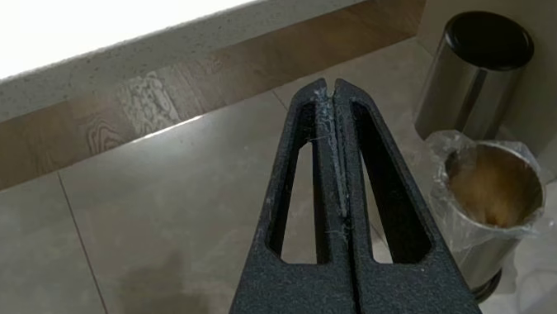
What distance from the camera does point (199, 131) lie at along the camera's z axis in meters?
1.38

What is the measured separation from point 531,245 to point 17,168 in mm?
1206

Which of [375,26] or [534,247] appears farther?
[375,26]

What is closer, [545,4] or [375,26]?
[545,4]

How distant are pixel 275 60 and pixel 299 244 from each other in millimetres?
596

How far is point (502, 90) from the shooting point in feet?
3.87

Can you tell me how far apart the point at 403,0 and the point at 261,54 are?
53.9 cm

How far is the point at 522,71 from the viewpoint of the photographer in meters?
1.15

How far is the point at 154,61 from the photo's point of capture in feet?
1.30

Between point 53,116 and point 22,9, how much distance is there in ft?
3.62

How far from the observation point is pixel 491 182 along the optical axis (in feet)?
3.49

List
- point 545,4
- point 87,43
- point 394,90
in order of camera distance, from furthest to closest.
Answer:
point 394,90, point 545,4, point 87,43

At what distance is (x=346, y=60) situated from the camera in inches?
61.52

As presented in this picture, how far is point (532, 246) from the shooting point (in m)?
1.20

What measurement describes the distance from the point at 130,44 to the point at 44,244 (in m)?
0.93

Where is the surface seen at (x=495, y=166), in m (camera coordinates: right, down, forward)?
(0.416, 0.018, 1.027)

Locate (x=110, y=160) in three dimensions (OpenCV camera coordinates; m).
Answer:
(-0.411, 0.009, 1.315)

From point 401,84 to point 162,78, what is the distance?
0.67m

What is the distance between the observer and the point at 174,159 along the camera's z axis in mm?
1321

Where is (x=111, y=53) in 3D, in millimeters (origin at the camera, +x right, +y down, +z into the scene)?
(-116, -72, 371)

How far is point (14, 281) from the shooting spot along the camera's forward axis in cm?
111.8

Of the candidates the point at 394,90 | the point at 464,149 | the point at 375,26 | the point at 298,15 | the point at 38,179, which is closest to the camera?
the point at 298,15

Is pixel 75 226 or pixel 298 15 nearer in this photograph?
pixel 298 15
